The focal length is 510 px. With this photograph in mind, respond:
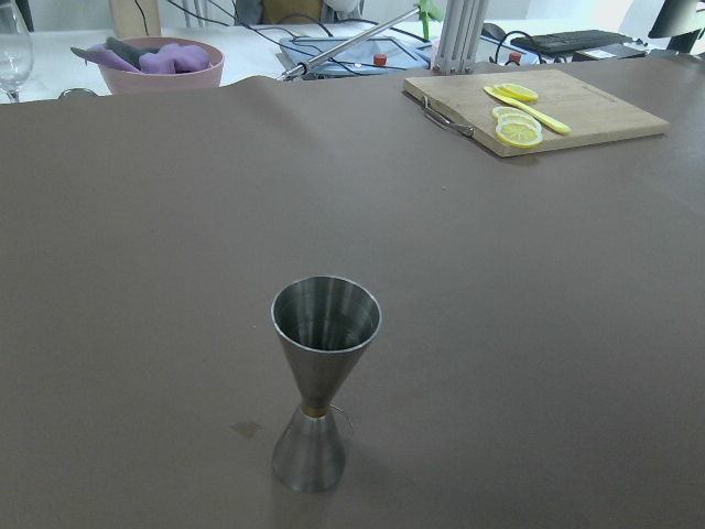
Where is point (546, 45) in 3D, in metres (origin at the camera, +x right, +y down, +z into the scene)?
(0.542, -0.620, 1.431)

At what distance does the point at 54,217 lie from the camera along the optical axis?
1.460 feet

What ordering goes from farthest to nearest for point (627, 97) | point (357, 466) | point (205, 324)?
point (627, 97) > point (205, 324) > point (357, 466)

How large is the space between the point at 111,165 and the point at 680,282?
56.2 cm

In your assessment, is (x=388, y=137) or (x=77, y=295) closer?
(x=77, y=295)

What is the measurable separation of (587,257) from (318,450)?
342 millimetres

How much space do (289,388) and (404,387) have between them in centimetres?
7.7

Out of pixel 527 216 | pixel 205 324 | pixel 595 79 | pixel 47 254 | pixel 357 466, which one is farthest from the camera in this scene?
pixel 595 79

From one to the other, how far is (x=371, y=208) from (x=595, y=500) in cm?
31.7

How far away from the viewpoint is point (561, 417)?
33.6cm

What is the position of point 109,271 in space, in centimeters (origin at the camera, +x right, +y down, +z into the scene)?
(-18.9, 0.3, 39.9)

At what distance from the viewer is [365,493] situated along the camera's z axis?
0.924 feet

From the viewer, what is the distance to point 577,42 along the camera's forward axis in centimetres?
148.3

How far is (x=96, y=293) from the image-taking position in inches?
14.92

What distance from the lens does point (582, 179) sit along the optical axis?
2.025ft

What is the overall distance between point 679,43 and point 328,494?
175.5 cm

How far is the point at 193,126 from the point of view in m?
0.61

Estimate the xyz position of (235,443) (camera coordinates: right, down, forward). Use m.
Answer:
(-0.068, 0.102, 0.296)

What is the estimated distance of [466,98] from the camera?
0.74 meters

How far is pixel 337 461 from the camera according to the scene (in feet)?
0.92

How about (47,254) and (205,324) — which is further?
(47,254)

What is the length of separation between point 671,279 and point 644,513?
0.852ft

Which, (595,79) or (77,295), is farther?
(595,79)
